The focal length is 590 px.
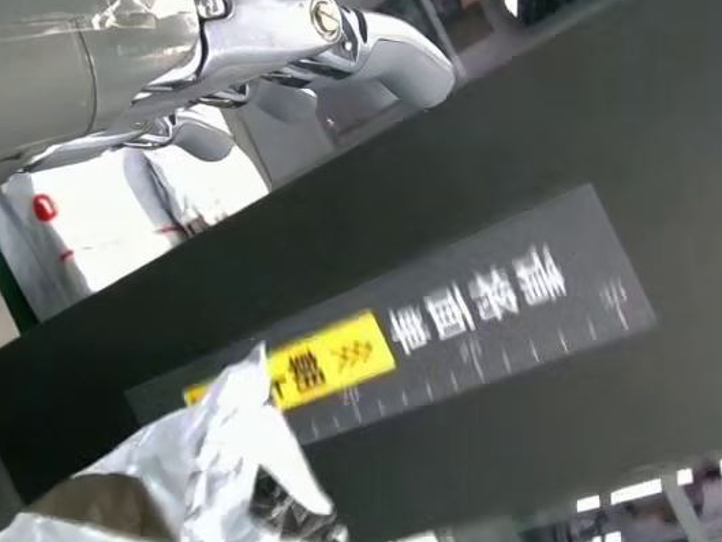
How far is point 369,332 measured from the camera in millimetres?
207

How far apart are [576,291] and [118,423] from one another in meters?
0.19

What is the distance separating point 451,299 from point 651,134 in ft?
0.24

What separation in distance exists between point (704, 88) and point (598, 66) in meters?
0.03

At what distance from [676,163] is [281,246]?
12.3 cm

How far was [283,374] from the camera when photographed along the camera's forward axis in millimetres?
218

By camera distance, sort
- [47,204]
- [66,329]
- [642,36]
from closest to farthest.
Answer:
[642,36], [66,329], [47,204]

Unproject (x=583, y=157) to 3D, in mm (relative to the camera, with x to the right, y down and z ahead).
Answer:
(64, -33, 182)

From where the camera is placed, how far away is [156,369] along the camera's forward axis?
23.3 centimetres

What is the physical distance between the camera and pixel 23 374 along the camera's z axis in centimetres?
25.2

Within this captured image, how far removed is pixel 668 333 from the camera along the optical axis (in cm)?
18.6

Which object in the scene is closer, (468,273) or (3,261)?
(468,273)

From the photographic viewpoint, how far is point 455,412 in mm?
205

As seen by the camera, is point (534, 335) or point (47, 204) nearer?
point (534, 335)

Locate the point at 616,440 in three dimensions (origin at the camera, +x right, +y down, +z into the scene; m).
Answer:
(0.078, 0.053, 0.194)

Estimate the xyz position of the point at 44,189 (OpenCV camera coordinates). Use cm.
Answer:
(-19.9, -5.2, 34.7)

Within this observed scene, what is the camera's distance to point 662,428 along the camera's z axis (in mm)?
190

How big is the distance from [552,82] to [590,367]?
3.44 inches

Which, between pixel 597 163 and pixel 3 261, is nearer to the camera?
pixel 597 163

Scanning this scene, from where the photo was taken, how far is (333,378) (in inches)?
8.41

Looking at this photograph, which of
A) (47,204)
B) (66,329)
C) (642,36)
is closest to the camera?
(642,36)

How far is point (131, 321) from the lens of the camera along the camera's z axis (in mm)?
232

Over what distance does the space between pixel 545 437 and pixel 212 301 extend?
0.411 ft
